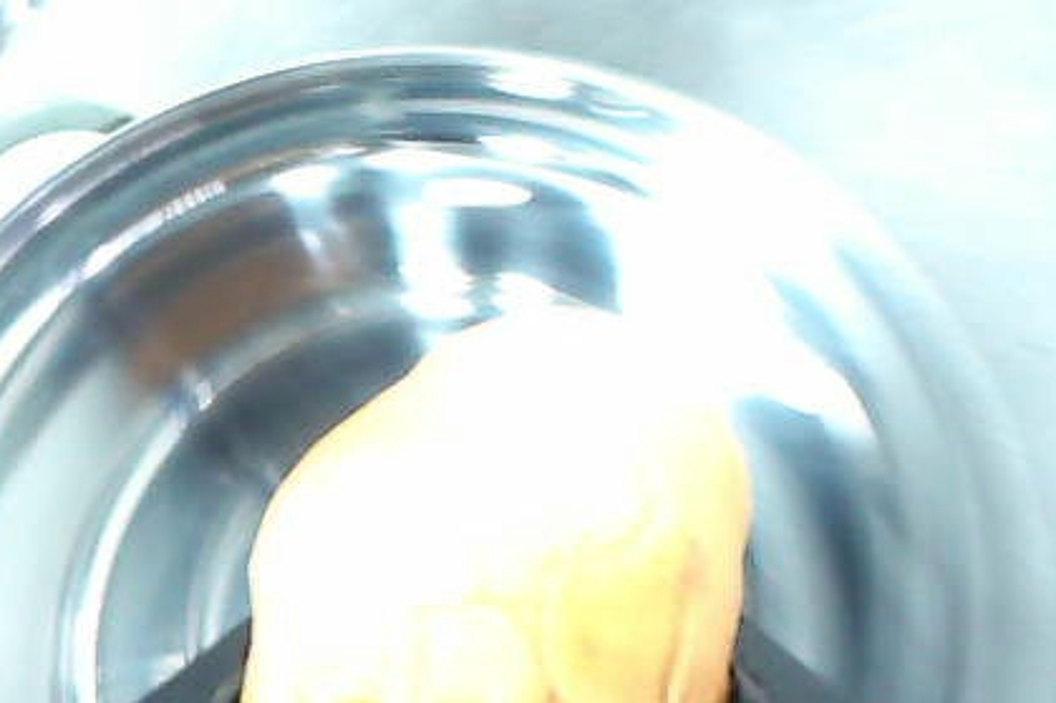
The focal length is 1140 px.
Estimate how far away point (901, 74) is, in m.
0.421
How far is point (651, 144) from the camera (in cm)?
26.4
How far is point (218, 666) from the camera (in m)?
0.110
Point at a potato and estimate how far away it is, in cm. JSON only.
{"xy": [497, 560], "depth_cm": 8.9}
